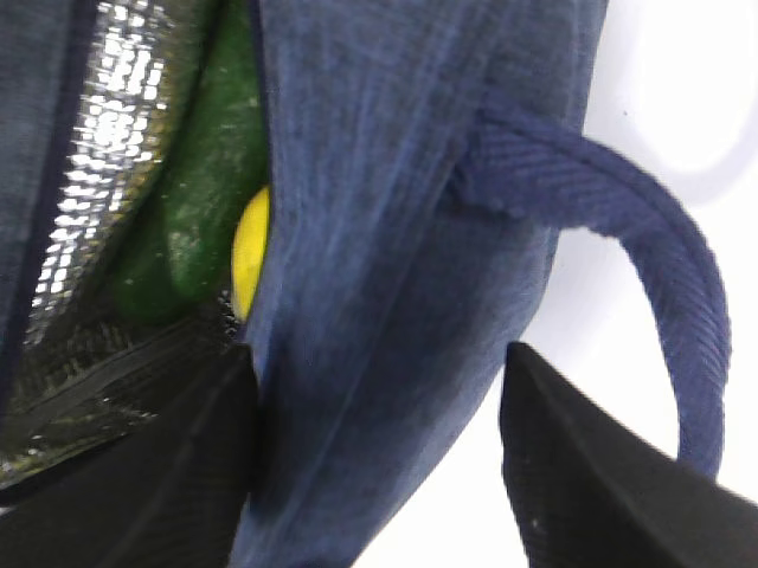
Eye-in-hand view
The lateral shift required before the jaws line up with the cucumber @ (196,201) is 0.054m left.
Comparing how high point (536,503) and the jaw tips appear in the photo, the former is lower.
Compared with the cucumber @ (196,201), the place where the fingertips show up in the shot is lower.
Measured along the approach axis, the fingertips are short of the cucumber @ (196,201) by 0.072m.
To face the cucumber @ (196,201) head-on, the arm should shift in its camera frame up.
